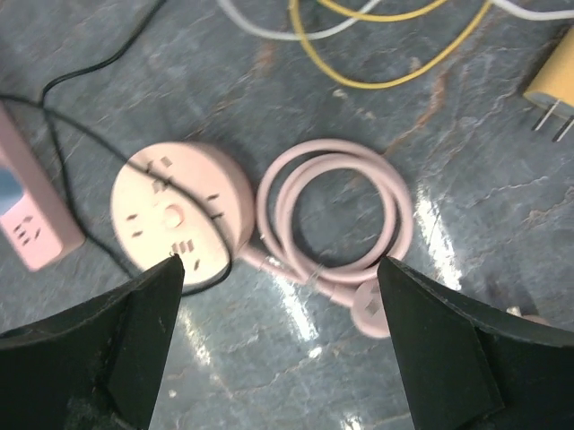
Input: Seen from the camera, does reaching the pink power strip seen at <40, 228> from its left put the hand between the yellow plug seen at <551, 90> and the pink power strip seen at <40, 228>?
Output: No
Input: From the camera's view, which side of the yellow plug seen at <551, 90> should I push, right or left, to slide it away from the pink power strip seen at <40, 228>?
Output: Left
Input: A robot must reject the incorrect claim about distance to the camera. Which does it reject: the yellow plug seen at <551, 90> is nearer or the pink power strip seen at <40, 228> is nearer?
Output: The pink power strip is nearer
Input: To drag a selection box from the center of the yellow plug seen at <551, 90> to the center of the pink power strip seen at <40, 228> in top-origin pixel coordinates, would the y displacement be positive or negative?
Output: Positive
